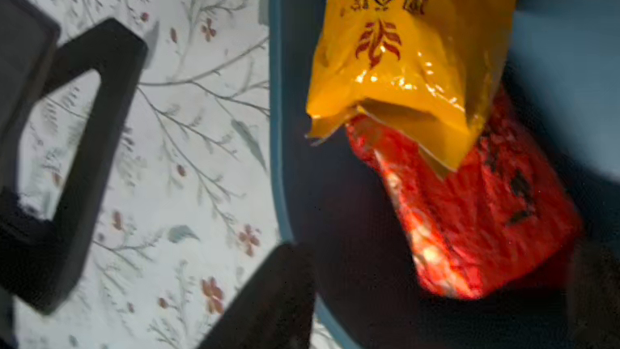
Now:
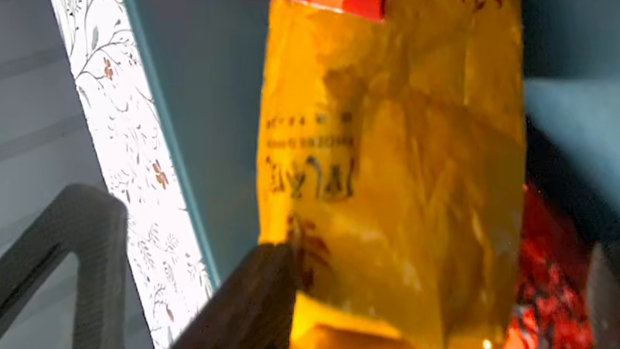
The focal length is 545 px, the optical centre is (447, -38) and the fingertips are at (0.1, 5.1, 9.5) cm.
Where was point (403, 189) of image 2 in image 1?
[454, 20]
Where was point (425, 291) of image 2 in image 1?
[458, 80]
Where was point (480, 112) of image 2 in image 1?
[490, 2]
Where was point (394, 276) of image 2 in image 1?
[441, 67]
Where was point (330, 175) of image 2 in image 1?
out of view
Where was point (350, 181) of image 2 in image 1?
[422, 7]
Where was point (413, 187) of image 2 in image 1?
[459, 20]
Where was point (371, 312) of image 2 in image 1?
[417, 88]
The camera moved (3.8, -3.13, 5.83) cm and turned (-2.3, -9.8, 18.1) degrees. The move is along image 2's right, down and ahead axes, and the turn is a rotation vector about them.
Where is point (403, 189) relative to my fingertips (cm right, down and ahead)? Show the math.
Same point in image 1: (454, 20)
Lens distortion: small
Corrected for the turn = (454, 20) rotated by (2.3, 9.8, -18.1) degrees = (561, -21)
Disparity in y = -21 - 189 = -210 px
Pixels from centre = -21 - (-38) = 17 px
Depth = (focal length · move down - pixels from centre · move ahead) / disparity = (545 · (-3.13) - 17 · 5.83) / (-210) = (-1705.85 - 99.11) / (-210) = -1804.96 / (-210) = 8.6 cm
Right of the camera ≈ -0.7 cm
Down from the camera ≈ 3.4 cm
Offset = (right, down, depth) - fingertips = (-0.7, 3.4, 8.6) - (0.1, 5.1, 9.5) = (-0.8, -1.7, -0.9) cm
Between the fingers? no
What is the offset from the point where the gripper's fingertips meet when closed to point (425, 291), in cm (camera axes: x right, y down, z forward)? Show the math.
Same point in image 1: (458, 80)
Lens distortion: small
Corrected for the turn = (458, 80) rotated by (2.3, 9.8, -18.1) degrees = (584, 36)
Disparity in y = 36 - 291 = -255 px
Pixels from centre = 36 - (-38) = 74 px
Depth = (focal length · move down - pixels from centre · move ahead) / disparity = (545 · (-3.13) - 74 · 5.83) / (-255) = (-1705.85 - 431.42) / (-255) = -2137.27 / (-255) = 8.4 cm
Right of the camera ≈ -0.3 cm
Down from the camera ≈ 4.7 cm
Offset = (right, down, depth) - fingertips = (-0.3, 4.7, 8.4) - (0.1, 5.1, 9.5) = (-0.4, -0.4, -1.1) cm
Between the fingers? yes
